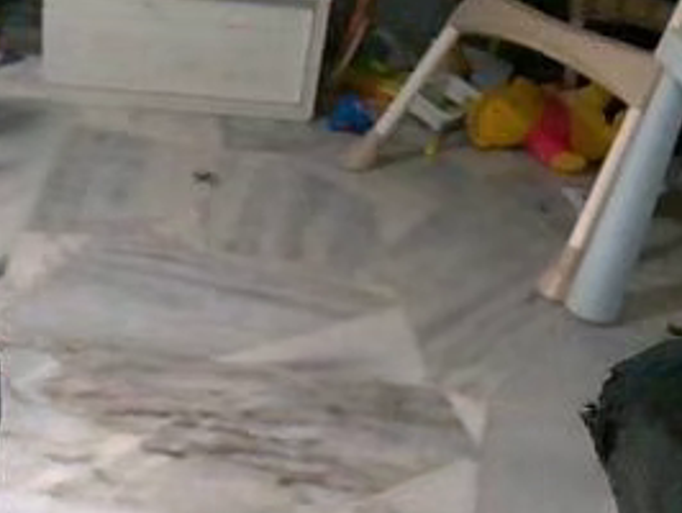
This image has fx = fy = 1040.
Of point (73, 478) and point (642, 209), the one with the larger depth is point (642, 209).
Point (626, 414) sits 0.1 metres from the camera.
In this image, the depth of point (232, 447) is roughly 1.3 metres.
